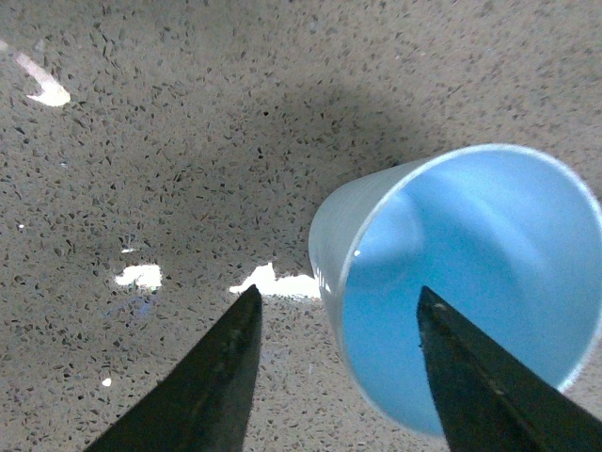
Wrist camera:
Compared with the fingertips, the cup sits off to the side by 2 inches right.
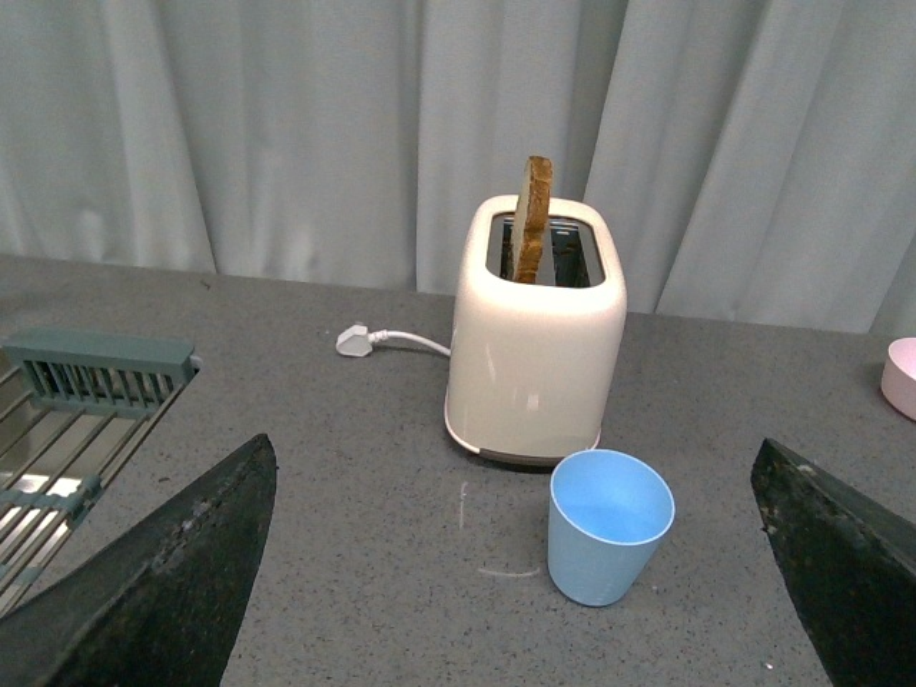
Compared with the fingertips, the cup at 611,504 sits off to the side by 4 inches right.
